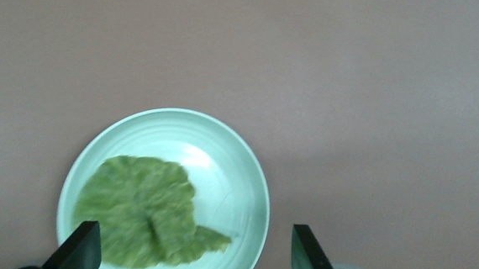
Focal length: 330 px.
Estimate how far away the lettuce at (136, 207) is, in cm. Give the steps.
Physical span ≈ 11.8 cm
Opposite edges: (105, 160), (175, 265)
Span in the image = √((175 - 105)² + (265 - 160)²) = 126 px
Distance = focal length × physical span / span in the image = 330 × 11.8 / 126 = 30.9 cm
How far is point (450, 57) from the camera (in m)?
0.46
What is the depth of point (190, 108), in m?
0.35
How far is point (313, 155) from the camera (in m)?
0.39
